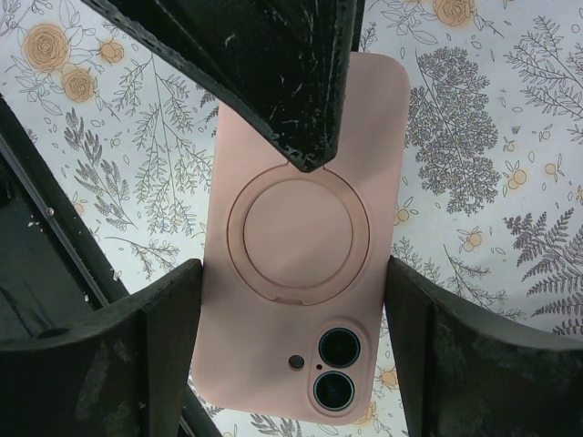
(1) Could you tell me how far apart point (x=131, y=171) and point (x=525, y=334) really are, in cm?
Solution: About 29.8 cm, straight-line.
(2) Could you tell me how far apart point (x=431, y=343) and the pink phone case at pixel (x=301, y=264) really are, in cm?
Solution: About 6.1 cm, straight-line.
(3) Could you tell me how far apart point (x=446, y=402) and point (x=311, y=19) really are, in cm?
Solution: About 9.1 cm, straight-line.
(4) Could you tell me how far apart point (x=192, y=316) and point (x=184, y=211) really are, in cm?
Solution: About 18.3 cm, straight-line.
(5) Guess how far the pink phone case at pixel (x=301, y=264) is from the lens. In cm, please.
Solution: 14.1 cm, roughly.
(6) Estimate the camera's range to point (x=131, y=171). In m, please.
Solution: Point (x=131, y=171) sits about 0.297 m away.
